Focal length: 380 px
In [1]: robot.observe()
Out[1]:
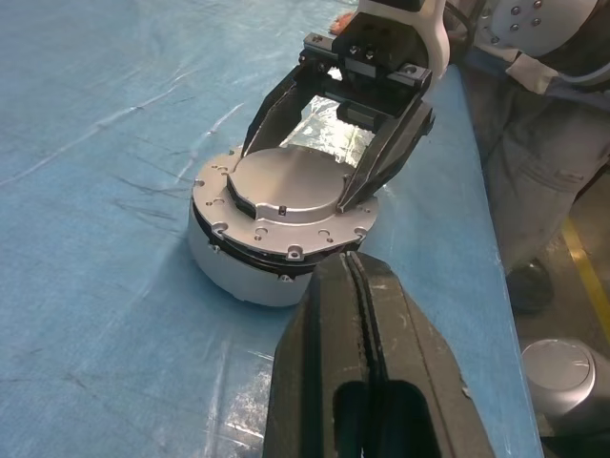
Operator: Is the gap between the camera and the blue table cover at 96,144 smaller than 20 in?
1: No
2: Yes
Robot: 2
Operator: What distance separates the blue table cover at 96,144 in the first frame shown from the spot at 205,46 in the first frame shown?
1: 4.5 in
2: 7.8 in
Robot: 2
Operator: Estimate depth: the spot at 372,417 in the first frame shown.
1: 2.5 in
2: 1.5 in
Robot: 1
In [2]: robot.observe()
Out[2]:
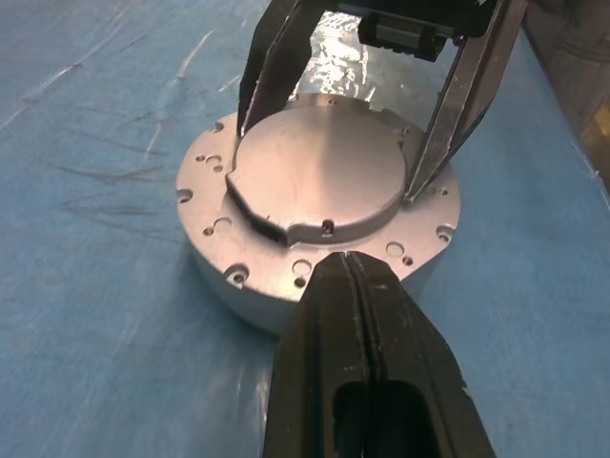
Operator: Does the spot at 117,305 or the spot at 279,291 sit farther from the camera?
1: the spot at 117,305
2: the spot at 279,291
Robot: 1
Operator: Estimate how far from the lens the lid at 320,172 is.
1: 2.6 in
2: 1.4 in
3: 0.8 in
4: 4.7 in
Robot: 4
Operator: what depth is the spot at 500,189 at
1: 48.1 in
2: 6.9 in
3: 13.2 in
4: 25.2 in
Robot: 2
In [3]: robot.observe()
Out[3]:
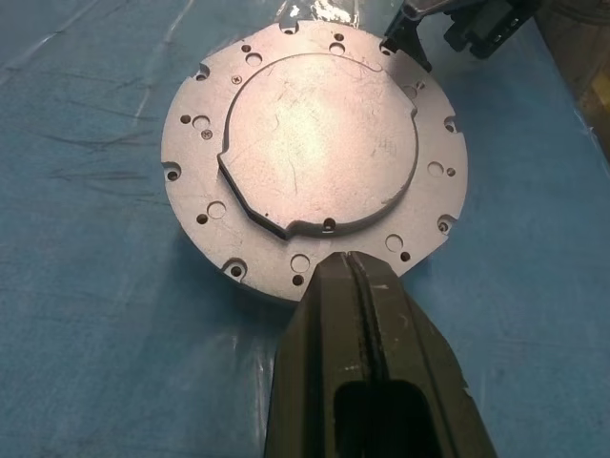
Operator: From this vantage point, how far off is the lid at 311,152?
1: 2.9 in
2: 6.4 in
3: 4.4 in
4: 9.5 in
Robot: 3
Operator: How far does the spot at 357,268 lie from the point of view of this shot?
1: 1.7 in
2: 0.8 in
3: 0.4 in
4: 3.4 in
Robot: 4
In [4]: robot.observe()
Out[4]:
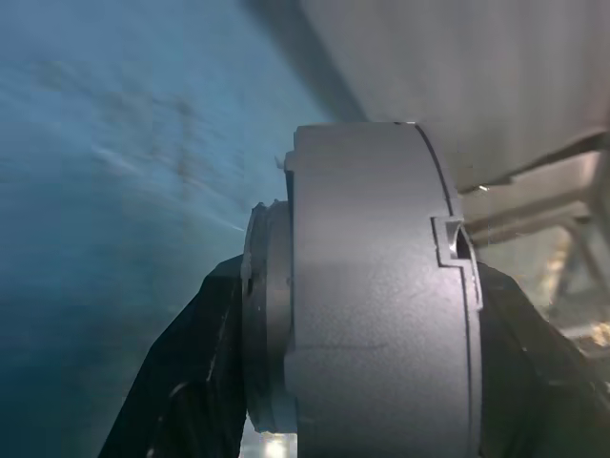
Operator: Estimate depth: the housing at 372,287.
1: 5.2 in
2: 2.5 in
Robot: 2
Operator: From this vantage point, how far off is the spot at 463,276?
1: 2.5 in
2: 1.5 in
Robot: 1
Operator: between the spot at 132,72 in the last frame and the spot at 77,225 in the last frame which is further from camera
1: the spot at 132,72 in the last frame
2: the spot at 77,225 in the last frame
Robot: 1
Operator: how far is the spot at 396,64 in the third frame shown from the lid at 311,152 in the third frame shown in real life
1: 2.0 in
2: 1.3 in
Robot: 1
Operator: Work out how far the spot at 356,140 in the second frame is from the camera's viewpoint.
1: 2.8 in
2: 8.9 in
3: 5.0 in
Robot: 3
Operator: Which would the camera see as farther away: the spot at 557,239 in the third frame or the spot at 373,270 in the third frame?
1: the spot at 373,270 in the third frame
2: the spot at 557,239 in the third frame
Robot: 2
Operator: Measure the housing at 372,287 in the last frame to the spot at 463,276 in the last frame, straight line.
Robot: 0.6 in
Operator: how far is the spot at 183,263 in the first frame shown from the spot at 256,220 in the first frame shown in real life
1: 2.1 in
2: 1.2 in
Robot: 1
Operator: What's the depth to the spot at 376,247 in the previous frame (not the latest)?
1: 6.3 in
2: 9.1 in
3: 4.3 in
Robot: 3
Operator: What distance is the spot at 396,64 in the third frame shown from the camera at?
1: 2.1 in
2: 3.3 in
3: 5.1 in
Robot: 3
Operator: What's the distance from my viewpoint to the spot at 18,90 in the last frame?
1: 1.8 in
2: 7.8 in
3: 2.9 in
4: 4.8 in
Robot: 4
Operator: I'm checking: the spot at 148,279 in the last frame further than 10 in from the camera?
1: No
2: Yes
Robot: 1
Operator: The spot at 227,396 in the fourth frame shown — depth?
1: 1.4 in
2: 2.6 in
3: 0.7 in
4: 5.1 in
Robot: 2
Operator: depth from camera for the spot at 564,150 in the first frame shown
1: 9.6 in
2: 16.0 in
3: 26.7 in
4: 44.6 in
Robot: 3
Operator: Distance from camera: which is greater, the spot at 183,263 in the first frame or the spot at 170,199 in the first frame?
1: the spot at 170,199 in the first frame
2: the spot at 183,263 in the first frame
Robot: 1
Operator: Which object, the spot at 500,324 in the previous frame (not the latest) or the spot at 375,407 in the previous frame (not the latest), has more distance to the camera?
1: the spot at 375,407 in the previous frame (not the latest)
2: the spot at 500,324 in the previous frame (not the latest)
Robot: 2
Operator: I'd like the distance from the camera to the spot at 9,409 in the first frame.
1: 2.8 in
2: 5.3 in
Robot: 2
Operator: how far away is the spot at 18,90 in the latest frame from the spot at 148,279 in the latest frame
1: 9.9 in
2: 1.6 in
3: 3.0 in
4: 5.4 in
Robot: 3
